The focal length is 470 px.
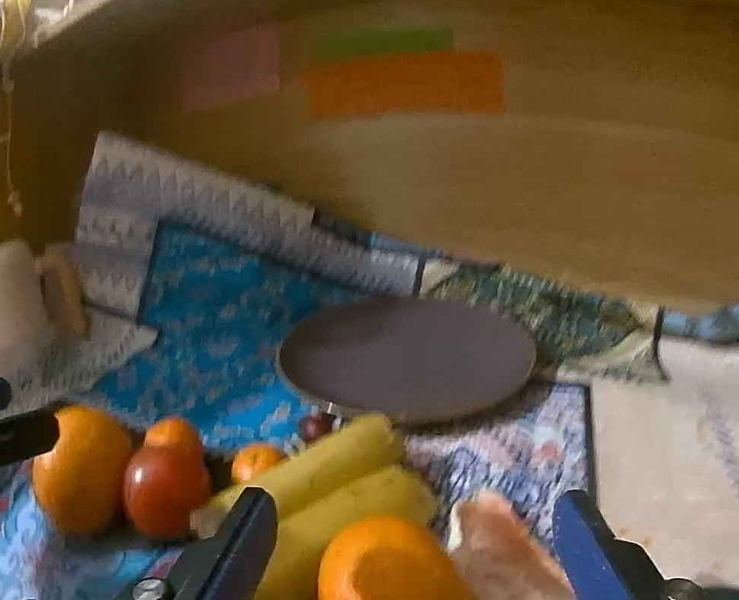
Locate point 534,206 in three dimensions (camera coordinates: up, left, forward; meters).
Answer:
(0.092, -0.151, 0.415)

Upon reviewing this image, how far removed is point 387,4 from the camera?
0.39m

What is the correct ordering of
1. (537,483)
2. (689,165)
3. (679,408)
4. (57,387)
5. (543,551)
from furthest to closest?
1. (57,387)
2. (689,165)
3. (679,408)
4. (537,483)
5. (543,551)

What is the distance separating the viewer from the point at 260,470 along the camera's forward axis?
223mm

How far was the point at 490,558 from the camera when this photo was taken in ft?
0.51

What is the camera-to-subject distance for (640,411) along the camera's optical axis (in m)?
0.27

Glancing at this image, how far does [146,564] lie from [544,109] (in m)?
0.45

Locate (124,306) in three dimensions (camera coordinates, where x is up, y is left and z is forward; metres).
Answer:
(0.002, 0.251, 0.435)

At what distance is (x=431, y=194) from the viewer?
450mm

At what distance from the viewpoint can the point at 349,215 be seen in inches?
19.42

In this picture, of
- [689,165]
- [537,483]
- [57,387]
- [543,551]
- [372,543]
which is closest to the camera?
[372,543]

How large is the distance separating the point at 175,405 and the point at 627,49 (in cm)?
47.9

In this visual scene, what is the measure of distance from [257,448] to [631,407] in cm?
23.8

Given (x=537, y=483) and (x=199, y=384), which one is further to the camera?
(x=199, y=384)

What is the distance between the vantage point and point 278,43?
1.450ft

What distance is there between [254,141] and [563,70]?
1.083 feet

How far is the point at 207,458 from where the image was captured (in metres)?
0.27

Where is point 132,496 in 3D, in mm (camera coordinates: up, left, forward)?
(-89, 117, 191)

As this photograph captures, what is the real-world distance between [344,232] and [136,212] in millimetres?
206

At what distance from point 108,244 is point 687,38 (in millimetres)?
553

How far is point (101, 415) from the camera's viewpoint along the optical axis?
217mm

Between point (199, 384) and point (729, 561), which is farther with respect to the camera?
point (199, 384)

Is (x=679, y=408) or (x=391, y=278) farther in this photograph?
(x=391, y=278)
